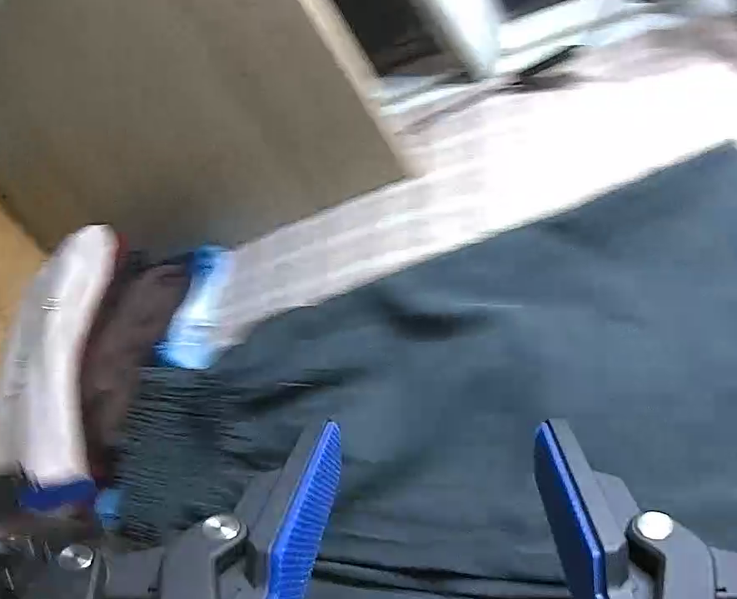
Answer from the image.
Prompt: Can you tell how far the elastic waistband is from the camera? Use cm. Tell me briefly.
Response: 33cm, roughly.

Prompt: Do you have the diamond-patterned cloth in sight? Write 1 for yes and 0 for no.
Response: 0

